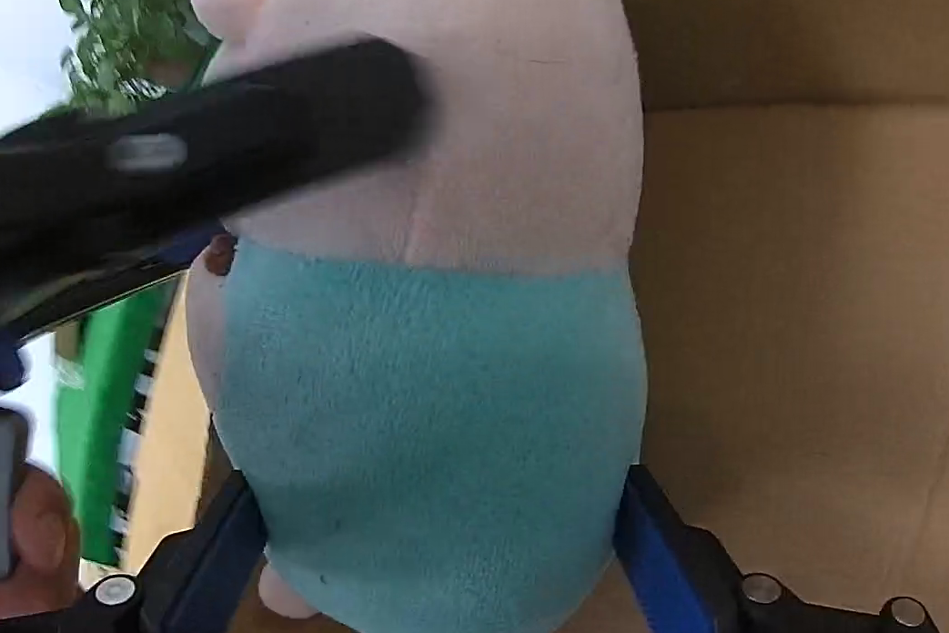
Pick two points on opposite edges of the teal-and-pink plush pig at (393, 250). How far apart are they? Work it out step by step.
True size ≈ 7.2 cm
Edge pixels: (236, 253), (629, 247)
Size in the image = √((629 − 236)² + (253 − 247)²) = 393 px
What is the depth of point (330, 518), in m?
0.100
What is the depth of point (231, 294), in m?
0.098
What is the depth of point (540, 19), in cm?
8.0
